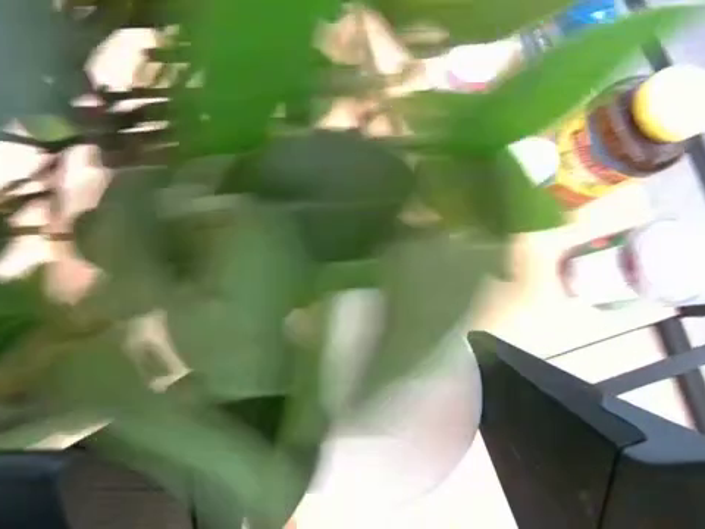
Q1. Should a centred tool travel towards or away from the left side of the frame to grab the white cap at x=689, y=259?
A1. Away from

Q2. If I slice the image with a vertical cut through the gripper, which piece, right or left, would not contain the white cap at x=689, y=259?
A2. Left

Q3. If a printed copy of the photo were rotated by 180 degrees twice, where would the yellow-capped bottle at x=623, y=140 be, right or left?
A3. Right

